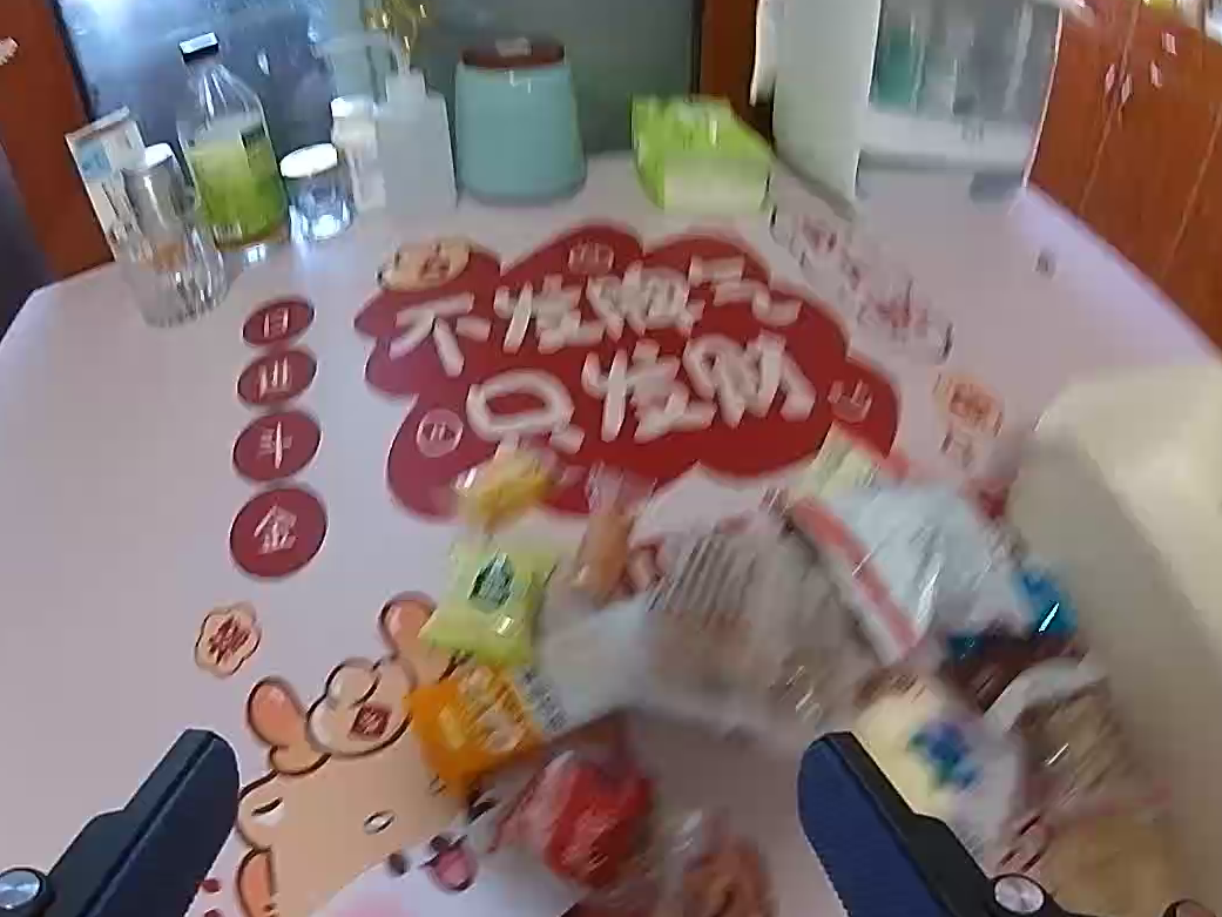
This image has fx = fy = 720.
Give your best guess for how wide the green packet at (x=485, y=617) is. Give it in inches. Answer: Around 1.6 in.
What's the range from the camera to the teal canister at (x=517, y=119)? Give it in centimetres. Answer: Around 51.3 cm.
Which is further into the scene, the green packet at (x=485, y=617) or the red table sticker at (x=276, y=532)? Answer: The red table sticker.
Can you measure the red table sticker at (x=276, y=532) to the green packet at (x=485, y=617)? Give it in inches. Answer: Around 5.6 in.
